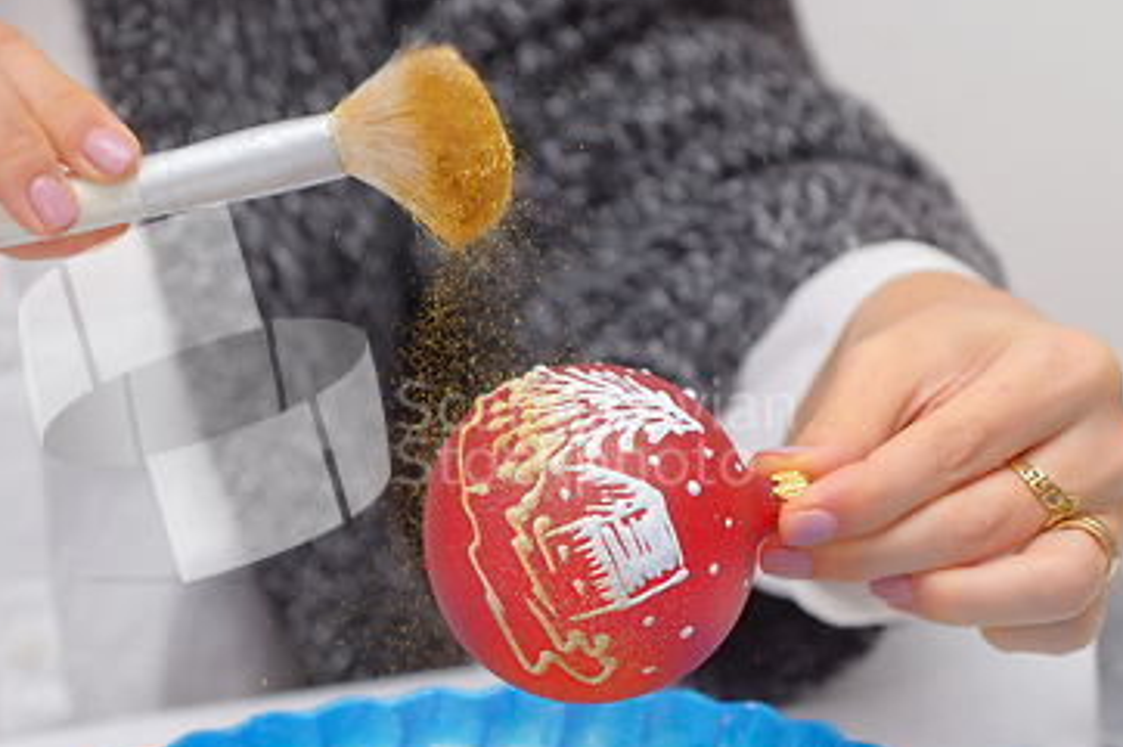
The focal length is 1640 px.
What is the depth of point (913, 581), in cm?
44.4
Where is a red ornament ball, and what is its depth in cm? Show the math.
Pixel: (594, 531)
Opposite edges: (426, 512), (755, 550)
Apparent size = √((755 - 426)² + (550 - 512)²) = 331 px
True size ≈ 8.4 cm
Depth = focal length × true size / apparent size = 1640 × 8.4 / 331 = 41.6 cm
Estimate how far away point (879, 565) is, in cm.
43.8
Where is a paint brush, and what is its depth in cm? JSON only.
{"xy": [358, 141], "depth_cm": 39.1}
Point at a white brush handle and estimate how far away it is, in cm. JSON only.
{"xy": [147, 190], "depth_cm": 38.3}
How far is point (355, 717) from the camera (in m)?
0.496
